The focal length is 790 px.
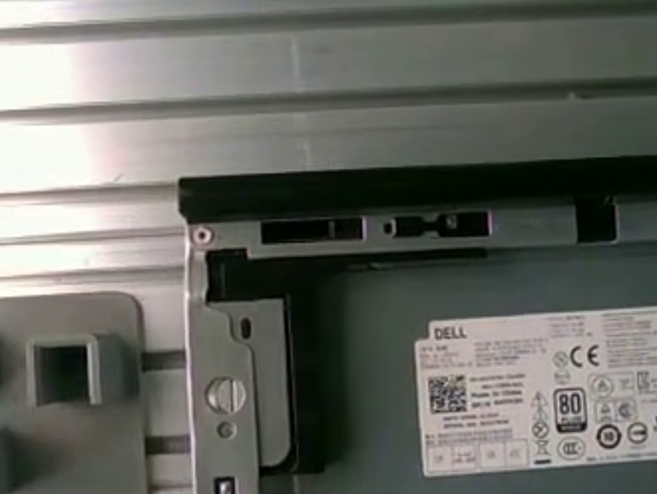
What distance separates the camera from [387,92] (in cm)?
38.7

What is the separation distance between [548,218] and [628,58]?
217 mm

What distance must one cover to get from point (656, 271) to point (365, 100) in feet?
0.64

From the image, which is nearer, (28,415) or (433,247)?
(433,247)

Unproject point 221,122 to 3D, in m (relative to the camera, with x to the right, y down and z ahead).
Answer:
(-0.051, -0.059, 0.381)

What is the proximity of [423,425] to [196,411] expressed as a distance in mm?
62

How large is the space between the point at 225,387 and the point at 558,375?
9.2cm

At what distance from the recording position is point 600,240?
8.47 inches

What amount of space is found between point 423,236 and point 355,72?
0.19m

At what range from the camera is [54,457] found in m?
0.35

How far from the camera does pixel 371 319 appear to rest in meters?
0.22

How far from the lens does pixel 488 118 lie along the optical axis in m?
0.39

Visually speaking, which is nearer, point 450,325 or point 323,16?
point 450,325

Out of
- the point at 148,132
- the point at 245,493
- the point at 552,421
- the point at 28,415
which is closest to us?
the point at 245,493

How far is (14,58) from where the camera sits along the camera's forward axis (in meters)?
0.38

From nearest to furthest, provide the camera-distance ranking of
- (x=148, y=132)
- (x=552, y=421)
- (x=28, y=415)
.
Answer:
1. (x=552, y=421)
2. (x=28, y=415)
3. (x=148, y=132)

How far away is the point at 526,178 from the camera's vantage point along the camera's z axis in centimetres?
21.1

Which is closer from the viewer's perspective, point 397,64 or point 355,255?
point 355,255

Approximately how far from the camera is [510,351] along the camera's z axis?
0.717 feet

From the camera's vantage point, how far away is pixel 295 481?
211mm

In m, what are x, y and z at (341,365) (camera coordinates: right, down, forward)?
(0.003, 0.033, 0.215)

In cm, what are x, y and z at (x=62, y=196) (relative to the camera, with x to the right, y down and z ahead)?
(-12.6, -2.4, 37.2)

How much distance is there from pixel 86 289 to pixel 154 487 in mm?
98
